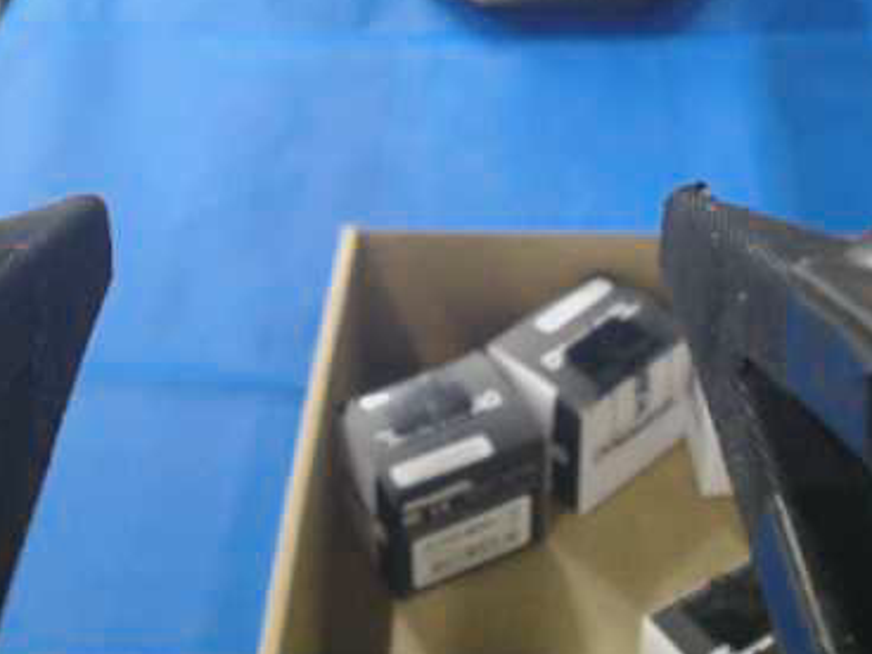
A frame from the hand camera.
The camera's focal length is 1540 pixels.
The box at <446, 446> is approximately 0.070 m in width.
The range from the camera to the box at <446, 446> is 0.502 m.
